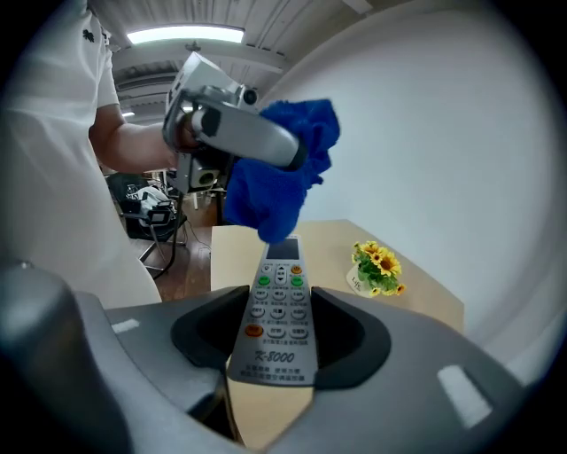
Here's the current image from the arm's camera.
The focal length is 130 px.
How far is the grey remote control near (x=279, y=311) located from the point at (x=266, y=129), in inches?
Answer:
~4.2 in
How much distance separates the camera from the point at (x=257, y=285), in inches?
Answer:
~3.7 in
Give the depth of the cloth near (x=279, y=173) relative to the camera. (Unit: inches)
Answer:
~2.7 in
